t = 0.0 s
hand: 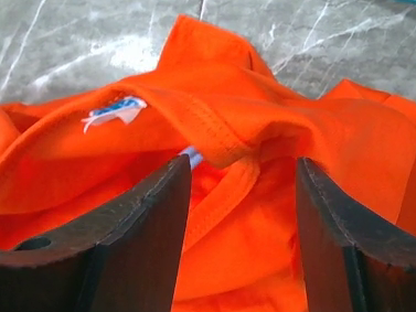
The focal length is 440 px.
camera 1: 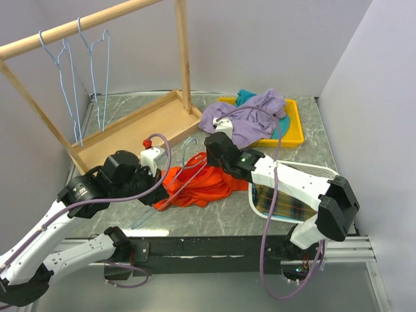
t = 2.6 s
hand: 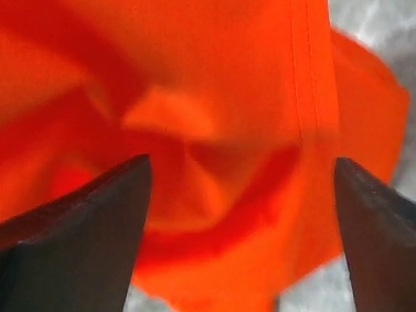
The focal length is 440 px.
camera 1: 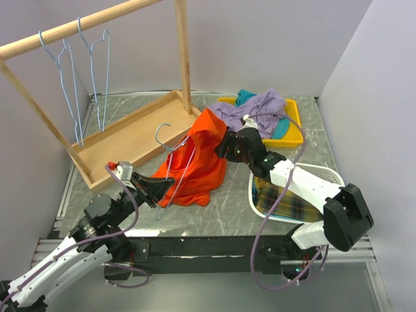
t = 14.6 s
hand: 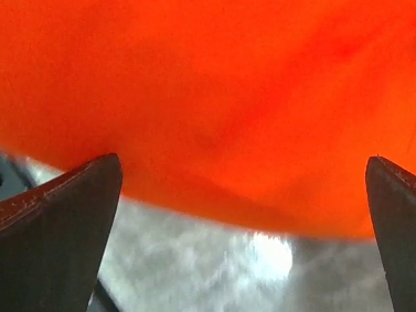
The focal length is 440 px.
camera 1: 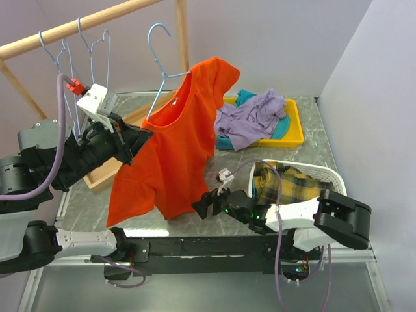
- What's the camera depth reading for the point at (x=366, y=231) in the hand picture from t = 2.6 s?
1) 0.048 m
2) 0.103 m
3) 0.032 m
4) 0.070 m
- 2
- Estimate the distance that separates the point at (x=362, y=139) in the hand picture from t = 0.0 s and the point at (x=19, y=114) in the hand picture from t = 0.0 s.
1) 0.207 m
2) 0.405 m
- 1
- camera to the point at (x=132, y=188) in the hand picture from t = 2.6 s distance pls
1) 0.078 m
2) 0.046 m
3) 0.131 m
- 3
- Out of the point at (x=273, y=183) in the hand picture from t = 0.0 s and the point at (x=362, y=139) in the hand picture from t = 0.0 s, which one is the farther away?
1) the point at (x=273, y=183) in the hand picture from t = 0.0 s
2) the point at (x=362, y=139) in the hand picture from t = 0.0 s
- 1
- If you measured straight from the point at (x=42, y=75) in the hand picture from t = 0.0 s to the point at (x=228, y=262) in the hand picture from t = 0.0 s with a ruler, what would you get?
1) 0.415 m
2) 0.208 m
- 2
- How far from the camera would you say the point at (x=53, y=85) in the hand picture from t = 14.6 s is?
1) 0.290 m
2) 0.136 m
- 2
